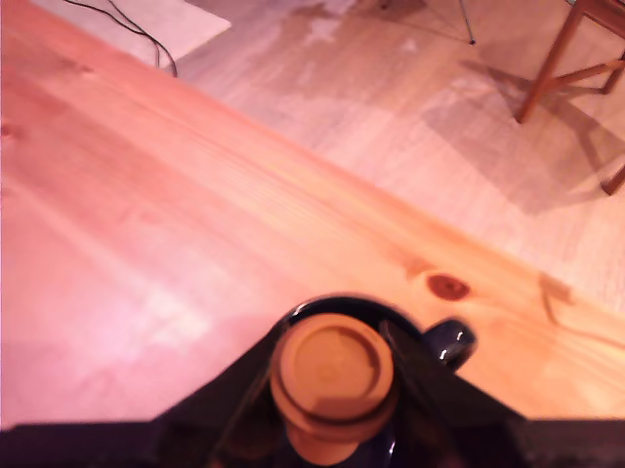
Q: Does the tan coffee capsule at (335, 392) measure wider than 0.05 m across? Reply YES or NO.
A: NO
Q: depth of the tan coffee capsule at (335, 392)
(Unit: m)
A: 0.096
